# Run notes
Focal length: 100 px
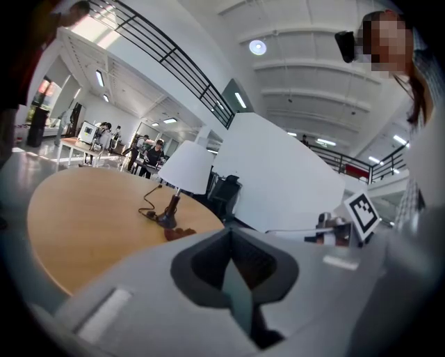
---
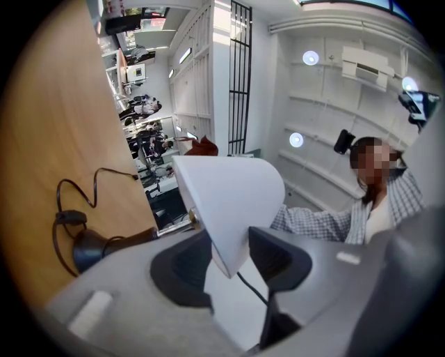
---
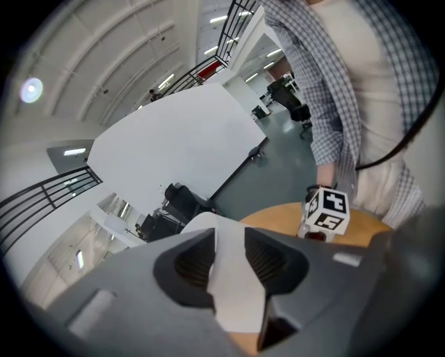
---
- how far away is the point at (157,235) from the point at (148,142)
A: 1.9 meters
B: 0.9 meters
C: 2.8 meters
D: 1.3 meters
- A
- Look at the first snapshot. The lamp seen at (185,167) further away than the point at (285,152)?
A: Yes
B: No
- B
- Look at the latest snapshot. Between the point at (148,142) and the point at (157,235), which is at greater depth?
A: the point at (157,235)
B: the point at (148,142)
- B
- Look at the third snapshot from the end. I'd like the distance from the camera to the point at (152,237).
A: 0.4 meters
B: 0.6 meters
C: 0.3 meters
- C
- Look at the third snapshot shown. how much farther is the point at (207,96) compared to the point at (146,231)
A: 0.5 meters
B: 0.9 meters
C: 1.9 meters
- B
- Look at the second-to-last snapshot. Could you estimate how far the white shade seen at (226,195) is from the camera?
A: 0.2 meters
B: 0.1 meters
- B
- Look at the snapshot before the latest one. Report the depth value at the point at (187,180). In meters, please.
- 0.1 meters
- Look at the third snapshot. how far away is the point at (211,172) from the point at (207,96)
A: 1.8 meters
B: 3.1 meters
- A
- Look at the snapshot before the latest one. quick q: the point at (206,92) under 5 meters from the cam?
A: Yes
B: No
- A
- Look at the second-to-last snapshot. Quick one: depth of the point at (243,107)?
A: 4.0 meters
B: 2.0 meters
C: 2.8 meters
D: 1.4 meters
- C
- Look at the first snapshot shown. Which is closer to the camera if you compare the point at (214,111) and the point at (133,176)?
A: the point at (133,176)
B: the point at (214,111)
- A
